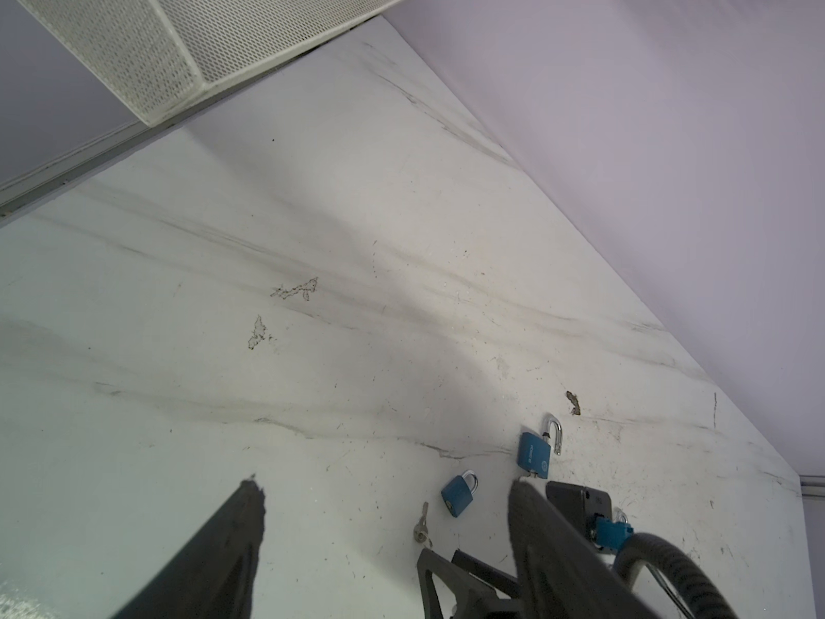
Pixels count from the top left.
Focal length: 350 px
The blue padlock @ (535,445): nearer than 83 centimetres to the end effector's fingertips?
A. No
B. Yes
B. Yes
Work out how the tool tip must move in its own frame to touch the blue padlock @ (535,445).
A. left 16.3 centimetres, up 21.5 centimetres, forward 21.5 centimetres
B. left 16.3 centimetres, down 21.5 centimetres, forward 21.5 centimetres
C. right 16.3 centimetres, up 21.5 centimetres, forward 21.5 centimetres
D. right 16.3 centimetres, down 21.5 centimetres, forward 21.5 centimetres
D. right 16.3 centimetres, down 21.5 centimetres, forward 21.5 centimetres
